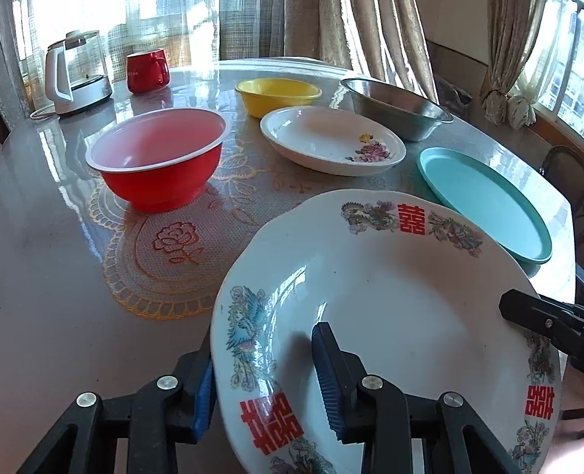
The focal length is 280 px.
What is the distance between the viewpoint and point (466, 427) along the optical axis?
2.01 inches

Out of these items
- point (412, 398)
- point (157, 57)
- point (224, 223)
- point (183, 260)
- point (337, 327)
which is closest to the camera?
point (412, 398)

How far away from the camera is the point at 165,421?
55mm

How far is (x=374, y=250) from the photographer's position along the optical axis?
0.526 ft

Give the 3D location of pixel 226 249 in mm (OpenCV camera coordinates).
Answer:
(-42, 8, 176)

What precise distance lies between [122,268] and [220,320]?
0.333 ft

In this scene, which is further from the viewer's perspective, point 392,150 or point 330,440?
point 392,150

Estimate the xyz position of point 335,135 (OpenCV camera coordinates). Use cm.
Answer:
(5.3, -12.1, 31.5)

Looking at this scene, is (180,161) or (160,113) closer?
(180,161)

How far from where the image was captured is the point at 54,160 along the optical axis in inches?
9.89

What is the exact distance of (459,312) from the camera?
0.480 ft

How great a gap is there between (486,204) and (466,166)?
89 mm

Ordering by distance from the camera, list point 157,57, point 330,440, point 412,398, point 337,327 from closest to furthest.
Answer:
point 412,398 → point 330,440 → point 337,327 → point 157,57

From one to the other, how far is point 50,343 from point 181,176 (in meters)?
0.137

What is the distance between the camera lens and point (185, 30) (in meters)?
0.753

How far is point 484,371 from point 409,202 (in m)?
0.119

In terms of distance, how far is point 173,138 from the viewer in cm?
23.0

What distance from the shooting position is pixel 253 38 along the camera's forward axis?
3.064 feet

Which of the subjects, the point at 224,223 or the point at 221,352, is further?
the point at 224,223

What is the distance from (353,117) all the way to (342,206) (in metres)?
0.209

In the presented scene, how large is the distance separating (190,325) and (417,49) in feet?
5.425

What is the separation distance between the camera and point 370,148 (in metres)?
0.296

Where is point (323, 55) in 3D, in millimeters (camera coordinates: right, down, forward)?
(150, -774, 993)
